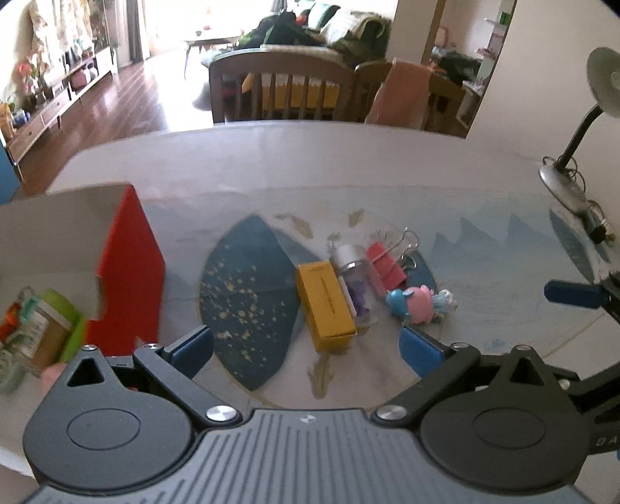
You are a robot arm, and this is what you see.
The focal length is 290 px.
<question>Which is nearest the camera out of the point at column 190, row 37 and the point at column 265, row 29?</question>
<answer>the point at column 265, row 29</answer>
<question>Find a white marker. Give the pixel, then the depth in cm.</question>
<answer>not in frame</answer>
